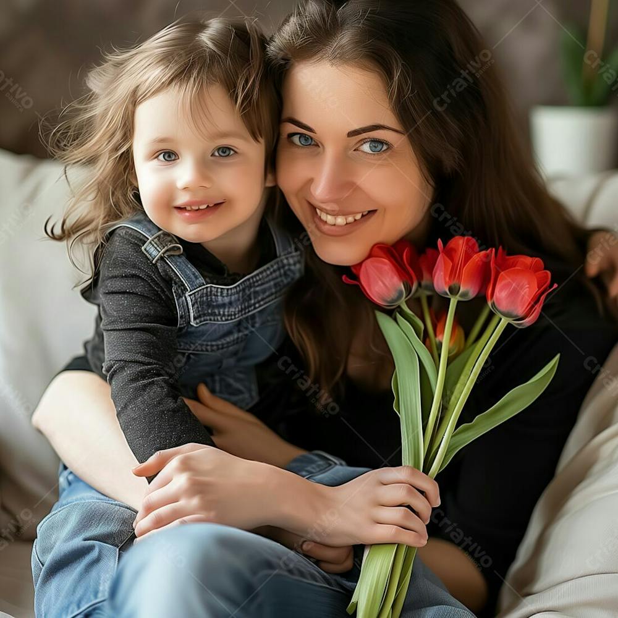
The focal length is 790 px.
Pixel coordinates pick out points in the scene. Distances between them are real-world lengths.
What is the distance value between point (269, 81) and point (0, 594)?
75 centimetres

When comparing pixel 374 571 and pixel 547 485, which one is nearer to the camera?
pixel 374 571

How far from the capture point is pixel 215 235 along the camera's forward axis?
979mm

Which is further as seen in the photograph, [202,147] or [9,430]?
[9,430]

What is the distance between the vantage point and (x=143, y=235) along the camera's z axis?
1002mm

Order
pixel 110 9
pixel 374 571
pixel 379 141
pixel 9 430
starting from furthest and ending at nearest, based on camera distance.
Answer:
1. pixel 110 9
2. pixel 9 430
3. pixel 379 141
4. pixel 374 571

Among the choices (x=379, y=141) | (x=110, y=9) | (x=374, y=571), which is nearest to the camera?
(x=374, y=571)

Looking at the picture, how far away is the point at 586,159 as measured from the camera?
2.03 m

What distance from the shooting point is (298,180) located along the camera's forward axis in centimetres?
102

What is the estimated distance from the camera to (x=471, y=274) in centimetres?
85

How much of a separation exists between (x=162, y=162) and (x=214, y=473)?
0.37 m

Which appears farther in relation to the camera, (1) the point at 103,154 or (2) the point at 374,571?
(1) the point at 103,154

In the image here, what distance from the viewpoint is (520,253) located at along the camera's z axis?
1.16m

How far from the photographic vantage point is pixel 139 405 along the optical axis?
89 centimetres

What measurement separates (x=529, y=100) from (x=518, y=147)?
97cm

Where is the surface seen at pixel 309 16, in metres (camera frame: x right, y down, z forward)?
(0.00, -0.37, 1.00)

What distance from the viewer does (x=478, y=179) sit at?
1115 millimetres

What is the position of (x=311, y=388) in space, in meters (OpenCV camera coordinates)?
(0.00, 0.12, 1.18)

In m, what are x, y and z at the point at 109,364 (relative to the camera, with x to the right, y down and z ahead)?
(-0.23, 0.07, 0.93)

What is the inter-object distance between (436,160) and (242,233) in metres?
0.28

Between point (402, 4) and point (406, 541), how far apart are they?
0.64 m

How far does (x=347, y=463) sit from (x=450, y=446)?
326mm

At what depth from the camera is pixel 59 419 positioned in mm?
1104
